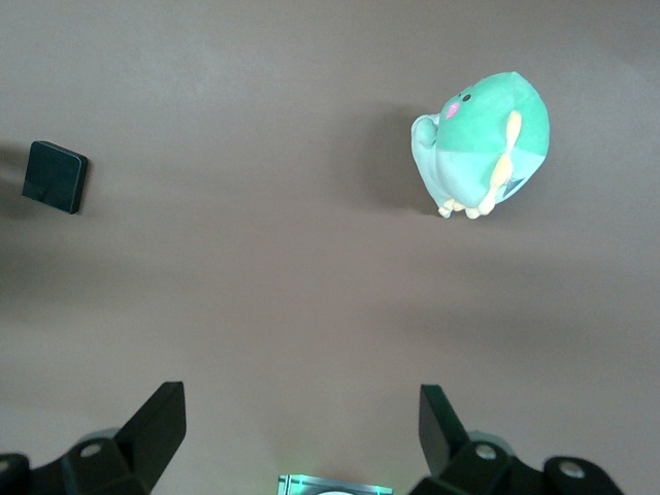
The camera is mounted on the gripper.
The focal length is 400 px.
[request] How far is the spot at (59, 345) from me, looking through this camera, in metres? Answer in JSON.
[reply] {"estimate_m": 0.629}
[request] Estimate the real-world distance between the spot at (603, 133) and the spot at (296, 232). (in metres) Answer in JSON.
[reply] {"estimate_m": 0.426}
[request] How much distance separates the camera from the spot at (296, 232), in metres? Answer in JSON.
[reply] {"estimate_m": 0.566}
[request] Which lies at a shorter distance from the camera: the spot at (42, 274) or the spot at (603, 133)? Answer in JSON.
[reply] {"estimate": "spot at (603, 133)"}
[request] quick q: the spot at (489, 28) under 0.2 meters from the cam? Answer in JSON.
[reply] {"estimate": false}
[request] Distance of the spot at (645, 440) from the lens, in metres? Answer in JSON.
[reply] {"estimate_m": 0.609}
